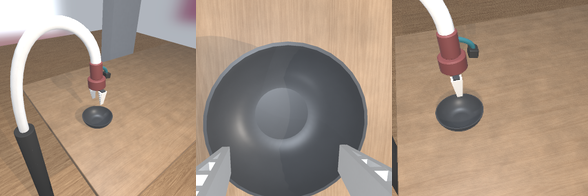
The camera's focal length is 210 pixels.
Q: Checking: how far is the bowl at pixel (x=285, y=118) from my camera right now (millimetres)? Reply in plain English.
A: Seen from the camera, the bowl at pixel (x=285, y=118) lies at a depth of 233 mm.
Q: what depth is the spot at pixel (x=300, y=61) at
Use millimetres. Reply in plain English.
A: The z-distance from the camera to the spot at pixel (x=300, y=61) is 206 mm.
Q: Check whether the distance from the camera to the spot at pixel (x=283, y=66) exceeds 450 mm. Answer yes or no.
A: No.
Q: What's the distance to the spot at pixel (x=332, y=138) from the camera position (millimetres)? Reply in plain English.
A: The z-distance from the camera to the spot at pixel (x=332, y=138) is 230 mm.
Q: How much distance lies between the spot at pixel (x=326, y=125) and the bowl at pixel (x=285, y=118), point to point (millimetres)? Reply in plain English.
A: distance from the spot at pixel (x=326, y=125) to the bowl at pixel (x=285, y=118) is roughly 47 mm
